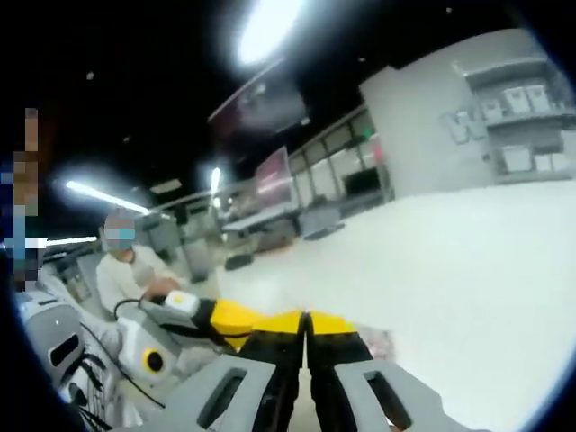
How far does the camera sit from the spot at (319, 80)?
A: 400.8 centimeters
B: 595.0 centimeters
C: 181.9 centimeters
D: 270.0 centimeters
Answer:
D
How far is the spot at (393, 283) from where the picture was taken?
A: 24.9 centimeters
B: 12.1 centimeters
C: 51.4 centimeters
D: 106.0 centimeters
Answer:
A
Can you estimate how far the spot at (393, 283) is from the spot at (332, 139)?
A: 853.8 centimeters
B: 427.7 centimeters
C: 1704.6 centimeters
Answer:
B
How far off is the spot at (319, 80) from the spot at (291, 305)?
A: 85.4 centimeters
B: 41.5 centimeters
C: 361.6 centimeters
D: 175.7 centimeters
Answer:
C
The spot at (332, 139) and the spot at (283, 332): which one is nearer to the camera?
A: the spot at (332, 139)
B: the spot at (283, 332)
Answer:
B
